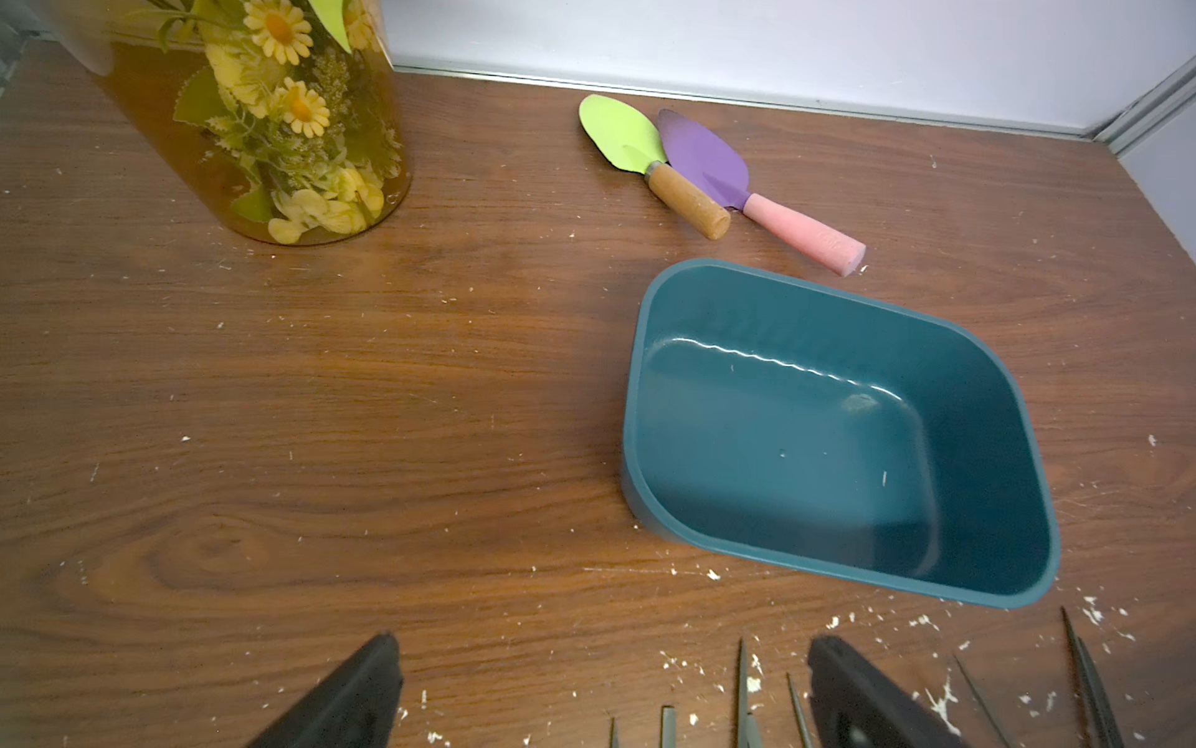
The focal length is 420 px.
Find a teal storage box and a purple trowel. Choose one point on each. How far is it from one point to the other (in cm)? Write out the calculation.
Teal storage box: at (828, 434), depth ≈ 29.9 cm
Purple trowel: at (707, 162), depth ≈ 38.5 cm
Difference in the image plane ≈ 23.7 cm
Depth difference = 38.5 − 29.9 = 8.6 cm
Total distance = √(difference in the image plane² + depth difference²) = √(23.7² + 8.6²) = 25.2 cm
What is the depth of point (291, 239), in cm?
28.7
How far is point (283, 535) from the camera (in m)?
0.228
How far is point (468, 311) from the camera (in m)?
0.297
